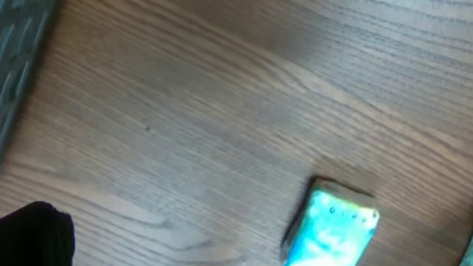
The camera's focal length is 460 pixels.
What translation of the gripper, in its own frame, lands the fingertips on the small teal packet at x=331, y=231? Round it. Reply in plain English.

The end effector reaches the small teal packet at x=331, y=231 with its fingertips after moving 4cm right, 18cm down and 18cm forward.

